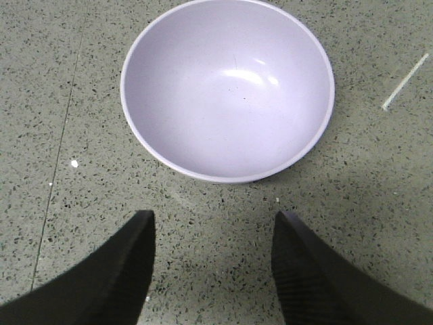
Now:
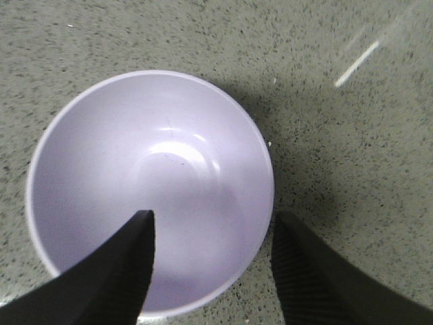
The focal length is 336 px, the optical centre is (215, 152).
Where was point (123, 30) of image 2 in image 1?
out of view
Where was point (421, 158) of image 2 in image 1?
out of view
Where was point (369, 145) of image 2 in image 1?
[422, 100]
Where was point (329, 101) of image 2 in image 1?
[382, 61]
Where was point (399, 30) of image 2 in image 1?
out of view
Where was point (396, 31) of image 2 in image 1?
out of view
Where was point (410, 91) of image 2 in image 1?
out of view
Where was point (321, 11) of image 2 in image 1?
out of view
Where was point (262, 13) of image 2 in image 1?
out of view
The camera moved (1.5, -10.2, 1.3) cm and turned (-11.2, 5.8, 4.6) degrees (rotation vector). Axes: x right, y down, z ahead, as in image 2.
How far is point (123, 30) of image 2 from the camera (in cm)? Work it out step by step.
Same point in image 1: out of view, so can't triangulate
Depth: about 26.0 cm
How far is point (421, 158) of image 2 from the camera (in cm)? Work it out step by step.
Same point in image 1: out of view, so can't triangulate
Depth: about 26.2 cm
